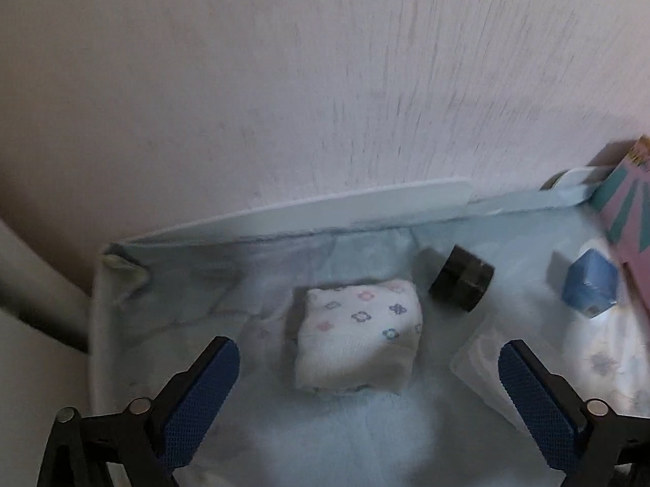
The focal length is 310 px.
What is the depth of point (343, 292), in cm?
20.0
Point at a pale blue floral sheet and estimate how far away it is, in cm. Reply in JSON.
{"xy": [350, 455], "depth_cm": 15.8}
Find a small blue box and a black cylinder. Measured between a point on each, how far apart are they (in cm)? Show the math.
Small blue box: at (590, 287), depth ~ 19.2 cm
Black cylinder: at (462, 278), depth ~ 19.4 cm
Offset across the image ~ 10.7 cm
Depth offset = 19.4 - 19.2 = 0.2 cm
Total distance = sqrt(offset across the image**2 + depth offset**2) = sqrt(10.7**2 + 0.2**2) = 10.7 cm
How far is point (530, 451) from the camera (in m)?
0.163
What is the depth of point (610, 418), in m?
0.059
